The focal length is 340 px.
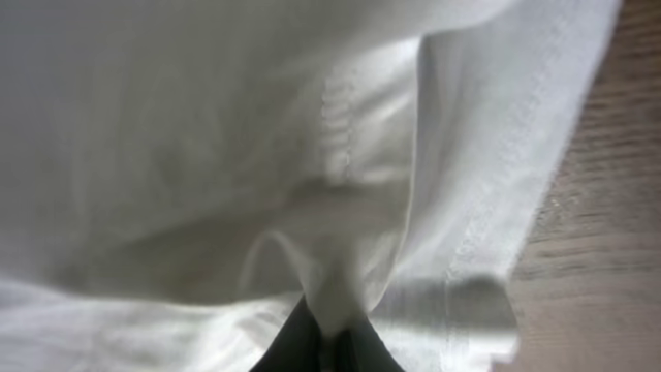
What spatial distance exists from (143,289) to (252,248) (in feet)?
0.145

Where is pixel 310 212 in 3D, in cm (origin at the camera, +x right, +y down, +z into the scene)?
(-0.5, 0.7, 9.2)

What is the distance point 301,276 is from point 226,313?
0.105ft

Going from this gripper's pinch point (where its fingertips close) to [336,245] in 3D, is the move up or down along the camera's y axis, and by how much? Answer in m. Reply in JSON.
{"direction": "up", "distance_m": 0.018}

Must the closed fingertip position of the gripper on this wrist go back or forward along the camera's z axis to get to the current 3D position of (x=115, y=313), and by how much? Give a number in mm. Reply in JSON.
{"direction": "forward", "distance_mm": 24}

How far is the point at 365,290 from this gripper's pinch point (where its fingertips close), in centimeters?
1.4

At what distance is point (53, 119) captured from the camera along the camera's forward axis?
3.20 inches

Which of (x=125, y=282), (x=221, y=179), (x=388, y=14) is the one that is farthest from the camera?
(x=125, y=282)

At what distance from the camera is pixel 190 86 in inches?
2.99

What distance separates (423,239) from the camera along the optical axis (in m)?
0.094

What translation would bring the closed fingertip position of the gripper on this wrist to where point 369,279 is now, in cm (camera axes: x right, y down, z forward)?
(1.3, -0.6, 0.6)

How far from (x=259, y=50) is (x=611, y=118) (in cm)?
7.9

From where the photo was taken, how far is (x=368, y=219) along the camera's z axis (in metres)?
0.091

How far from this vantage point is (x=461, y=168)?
82 mm

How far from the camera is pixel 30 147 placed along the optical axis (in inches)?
3.37

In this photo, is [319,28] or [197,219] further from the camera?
[197,219]

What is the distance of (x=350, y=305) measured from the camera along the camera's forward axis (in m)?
0.083

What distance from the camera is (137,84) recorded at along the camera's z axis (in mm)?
76

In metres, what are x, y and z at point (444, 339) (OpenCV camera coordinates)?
(0.041, 0.054, 0.117)

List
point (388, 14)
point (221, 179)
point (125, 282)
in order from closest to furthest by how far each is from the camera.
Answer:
1. point (388, 14)
2. point (221, 179)
3. point (125, 282)

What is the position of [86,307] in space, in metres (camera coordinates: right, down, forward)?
(-0.085, 0.043, 0.117)

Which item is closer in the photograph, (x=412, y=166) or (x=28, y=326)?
(x=412, y=166)

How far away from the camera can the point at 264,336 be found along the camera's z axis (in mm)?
119

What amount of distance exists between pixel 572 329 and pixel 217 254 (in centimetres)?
12.0

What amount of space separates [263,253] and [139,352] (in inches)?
3.08

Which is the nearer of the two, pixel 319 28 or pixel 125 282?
pixel 319 28
